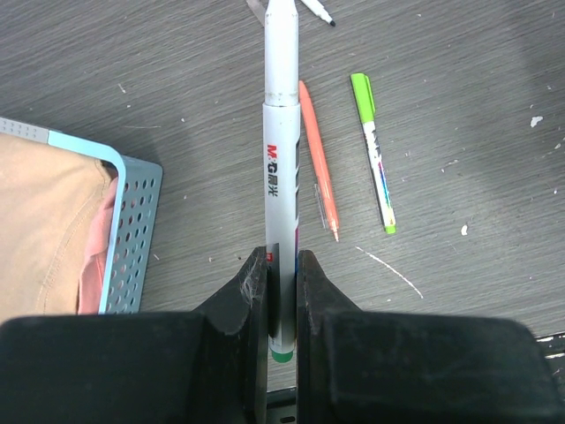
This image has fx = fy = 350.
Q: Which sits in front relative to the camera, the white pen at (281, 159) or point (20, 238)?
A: white pen at (281, 159)
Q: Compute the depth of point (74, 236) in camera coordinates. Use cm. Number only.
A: 27.7
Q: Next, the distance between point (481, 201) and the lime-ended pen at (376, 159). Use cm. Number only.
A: 10.0
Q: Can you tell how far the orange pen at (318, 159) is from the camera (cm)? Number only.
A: 30.5
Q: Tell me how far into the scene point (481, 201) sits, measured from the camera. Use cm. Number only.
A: 30.1
